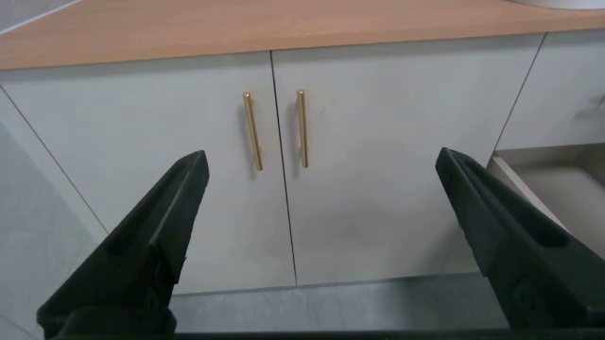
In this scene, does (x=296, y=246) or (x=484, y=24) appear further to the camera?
(x=296, y=246)

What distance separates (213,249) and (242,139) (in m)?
0.369

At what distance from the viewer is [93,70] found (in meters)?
0.464

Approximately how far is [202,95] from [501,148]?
563 mm

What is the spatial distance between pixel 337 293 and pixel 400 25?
0.759 meters

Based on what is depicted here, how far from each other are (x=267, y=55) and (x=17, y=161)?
0.488m

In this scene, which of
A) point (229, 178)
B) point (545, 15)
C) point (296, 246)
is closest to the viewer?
point (545, 15)

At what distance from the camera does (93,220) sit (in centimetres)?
69.5

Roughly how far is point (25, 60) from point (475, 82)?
0.684 metres

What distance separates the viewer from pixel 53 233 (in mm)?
617

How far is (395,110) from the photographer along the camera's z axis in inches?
21.13

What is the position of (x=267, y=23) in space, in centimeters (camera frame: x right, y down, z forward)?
(-5.2, -23.4, 47.2)

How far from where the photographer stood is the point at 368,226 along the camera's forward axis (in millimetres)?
766

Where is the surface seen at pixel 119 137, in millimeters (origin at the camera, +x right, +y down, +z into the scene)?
(-328, -68, 552)

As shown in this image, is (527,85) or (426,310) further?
(426,310)

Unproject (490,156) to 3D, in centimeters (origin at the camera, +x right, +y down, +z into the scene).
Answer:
(38.1, -3.8, 61.7)

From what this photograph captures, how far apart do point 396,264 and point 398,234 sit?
14.9 centimetres

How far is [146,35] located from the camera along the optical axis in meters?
0.463

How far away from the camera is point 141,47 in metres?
0.438

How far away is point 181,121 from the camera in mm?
533

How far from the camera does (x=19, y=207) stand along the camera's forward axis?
545 mm

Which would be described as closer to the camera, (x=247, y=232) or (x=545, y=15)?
(x=545, y=15)

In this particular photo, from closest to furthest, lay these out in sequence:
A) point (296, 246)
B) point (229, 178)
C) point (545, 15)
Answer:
point (545, 15)
point (229, 178)
point (296, 246)
